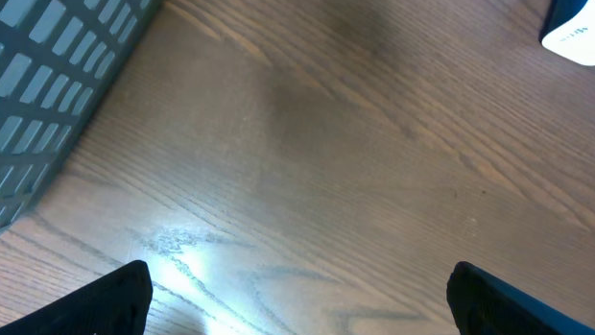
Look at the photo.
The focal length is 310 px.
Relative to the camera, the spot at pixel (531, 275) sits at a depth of thirty-eight centimetres.
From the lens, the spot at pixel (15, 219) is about twenty-eight centimetres away.
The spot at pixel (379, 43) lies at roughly thirty-five centimetres from the camera.
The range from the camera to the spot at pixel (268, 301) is thirty-three centimetres.
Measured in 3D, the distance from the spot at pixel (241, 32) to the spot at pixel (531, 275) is forty-five centimetres.
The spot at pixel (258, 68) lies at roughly thirty-three centimetres from the camera.
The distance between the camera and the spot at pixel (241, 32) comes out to thirty-three centimetres.
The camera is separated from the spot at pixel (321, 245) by thirty-four centimetres.
